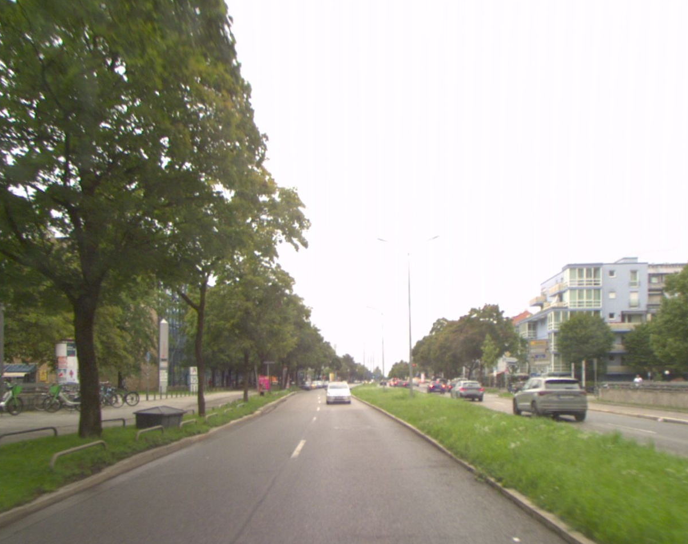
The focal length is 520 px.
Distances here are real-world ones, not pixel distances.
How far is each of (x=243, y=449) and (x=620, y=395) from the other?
933 inches

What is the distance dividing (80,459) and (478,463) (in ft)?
24.0

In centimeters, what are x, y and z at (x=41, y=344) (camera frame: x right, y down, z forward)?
(-1929, 472, 3323)

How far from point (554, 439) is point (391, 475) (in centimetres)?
291

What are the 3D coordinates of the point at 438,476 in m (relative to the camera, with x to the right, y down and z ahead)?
(1.50, 3.17, 7.66)

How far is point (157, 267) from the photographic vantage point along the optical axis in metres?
11.8

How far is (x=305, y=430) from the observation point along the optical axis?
662 inches

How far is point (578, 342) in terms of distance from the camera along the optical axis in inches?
2468

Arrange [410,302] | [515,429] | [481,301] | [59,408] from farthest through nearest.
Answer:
[481,301], [410,302], [59,408], [515,429]

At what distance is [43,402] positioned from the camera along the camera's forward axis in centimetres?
2060

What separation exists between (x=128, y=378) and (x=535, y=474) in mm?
66375

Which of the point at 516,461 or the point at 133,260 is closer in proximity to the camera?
the point at 516,461

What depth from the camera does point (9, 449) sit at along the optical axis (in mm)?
10198

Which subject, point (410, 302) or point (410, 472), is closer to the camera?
point (410, 472)

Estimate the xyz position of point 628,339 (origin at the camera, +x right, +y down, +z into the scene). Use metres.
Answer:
(35.34, 8.42, 63.62)

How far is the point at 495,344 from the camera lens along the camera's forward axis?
76893 millimetres

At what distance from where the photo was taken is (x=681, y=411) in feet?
64.0

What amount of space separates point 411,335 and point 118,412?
698 inches

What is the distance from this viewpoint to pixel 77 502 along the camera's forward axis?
736 cm

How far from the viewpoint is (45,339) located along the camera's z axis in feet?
114

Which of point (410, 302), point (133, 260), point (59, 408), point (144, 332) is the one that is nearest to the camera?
point (133, 260)

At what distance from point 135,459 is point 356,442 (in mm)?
5459

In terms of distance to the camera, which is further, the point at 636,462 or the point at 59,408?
the point at 59,408
